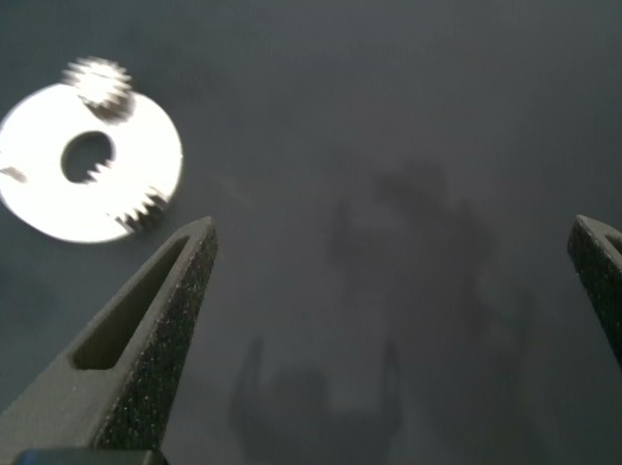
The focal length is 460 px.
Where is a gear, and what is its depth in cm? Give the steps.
Pixel: (95, 76)
Edges: (85, 103), (121, 67)
Apparent size = sqrt((121 - 85)^2 + (103 - 67)^2) = 51 px
Physical size: about 3.9 cm
Depth = focal length * physical size / apparent size = 460 * 3.9 / 51 = 35.2 cm
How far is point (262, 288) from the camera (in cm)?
36.5
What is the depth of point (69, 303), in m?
0.35
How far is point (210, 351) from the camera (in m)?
0.35
